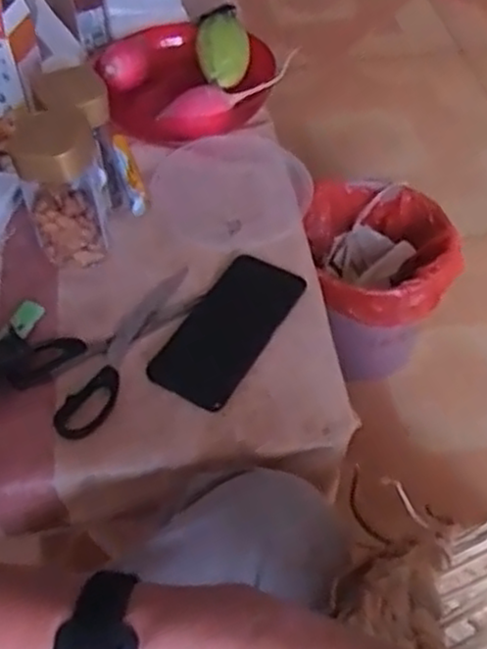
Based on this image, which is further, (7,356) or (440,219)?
(440,219)

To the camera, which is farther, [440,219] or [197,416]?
[440,219]

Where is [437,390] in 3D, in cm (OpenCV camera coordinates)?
(30.3, 10.2, 118.4)

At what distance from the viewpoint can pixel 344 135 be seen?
58.58 inches

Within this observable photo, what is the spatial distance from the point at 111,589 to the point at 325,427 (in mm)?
293

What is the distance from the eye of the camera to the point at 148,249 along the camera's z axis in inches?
28.99

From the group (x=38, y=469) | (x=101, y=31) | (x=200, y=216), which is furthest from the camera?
(x=101, y=31)

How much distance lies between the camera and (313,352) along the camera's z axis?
0.645 metres

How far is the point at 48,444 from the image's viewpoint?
1.962 ft

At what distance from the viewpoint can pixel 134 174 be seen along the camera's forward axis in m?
0.788

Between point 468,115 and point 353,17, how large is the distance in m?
0.538

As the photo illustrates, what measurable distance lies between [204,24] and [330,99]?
2.147 ft

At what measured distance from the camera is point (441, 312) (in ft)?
3.906

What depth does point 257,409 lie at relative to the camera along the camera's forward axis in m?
0.613

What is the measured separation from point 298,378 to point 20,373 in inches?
9.29

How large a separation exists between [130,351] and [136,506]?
0.130 m

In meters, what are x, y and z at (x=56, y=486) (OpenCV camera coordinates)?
(-0.147, 0.127, 0.589)

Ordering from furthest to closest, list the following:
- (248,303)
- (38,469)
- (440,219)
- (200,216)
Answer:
(440,219) → (200,216) → (248,303) → (38,469)

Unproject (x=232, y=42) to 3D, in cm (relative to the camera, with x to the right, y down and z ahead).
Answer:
(-1.2, -32.9, 84.5)

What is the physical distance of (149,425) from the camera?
0.615 meters

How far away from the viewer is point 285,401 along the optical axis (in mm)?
615

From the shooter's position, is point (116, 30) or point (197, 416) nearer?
point (197, 416)

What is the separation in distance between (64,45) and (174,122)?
22.4 cm
